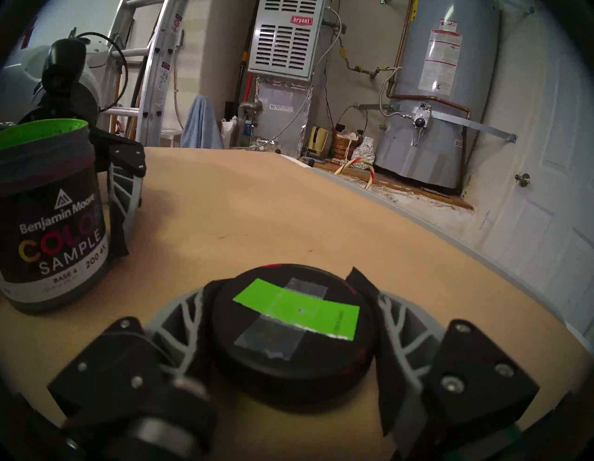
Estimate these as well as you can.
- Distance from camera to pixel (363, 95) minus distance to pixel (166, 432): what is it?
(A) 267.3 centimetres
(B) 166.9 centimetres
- (B) 166.9 centimetres
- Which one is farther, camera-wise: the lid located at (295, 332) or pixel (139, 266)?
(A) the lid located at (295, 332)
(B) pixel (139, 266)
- (B) pixel (139, 266)
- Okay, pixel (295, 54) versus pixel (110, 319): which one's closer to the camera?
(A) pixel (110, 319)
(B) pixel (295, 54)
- (A) pixel (110, 319)
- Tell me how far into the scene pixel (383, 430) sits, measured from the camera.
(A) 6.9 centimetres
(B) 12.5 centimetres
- (A) 6.9 centimetres
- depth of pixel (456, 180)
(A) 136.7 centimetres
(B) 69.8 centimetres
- (A) 136.7 centimetres
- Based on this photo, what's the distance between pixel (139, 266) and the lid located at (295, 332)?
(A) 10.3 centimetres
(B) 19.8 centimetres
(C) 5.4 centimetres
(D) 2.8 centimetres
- (A) 10.3 centimetres
